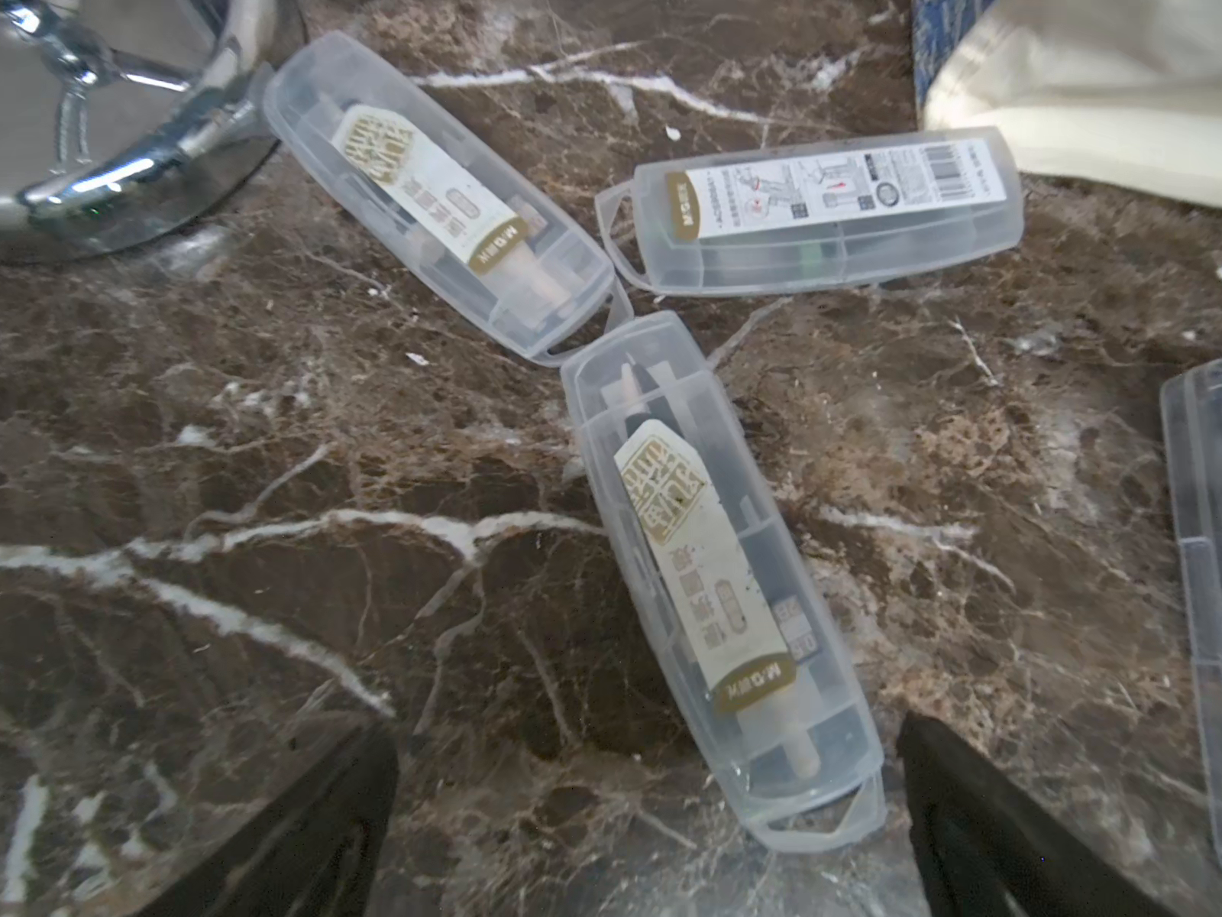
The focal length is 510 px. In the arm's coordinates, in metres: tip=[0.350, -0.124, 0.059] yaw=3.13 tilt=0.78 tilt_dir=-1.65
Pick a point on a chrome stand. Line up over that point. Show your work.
Chrome stand: at (38, 120)
Spot straight below the gripper: (634, 708)
Offset right in the image: about -0.188 m
Offset up in the image: about 0.163 m
Image right, in the arm's axes = (cos(yaw), sin(yaw)) = (cos(3.13), sin(3.13)) = (-1.000, 0.012)
Image up, in the arm's axes = (-sin(yaw), cos(yaw)) = (-0.012, -1.000)
Move = offset right * image right + offset up * image up = -0.188 * (-1.000, 0.012) + 0.163 * (-0.012, -1.000) = (0.186, -0.165) m
Goal = tip + move = (0.350, -0.124) + (0.186, -0.165) = (0.536, -0.289) m
Length of the move = sqrt(0.186^2 + (-0.165)^2) = 0.249 m
Lined up before the move (within 0.02 m)? 0.249 >= 0.02, so no
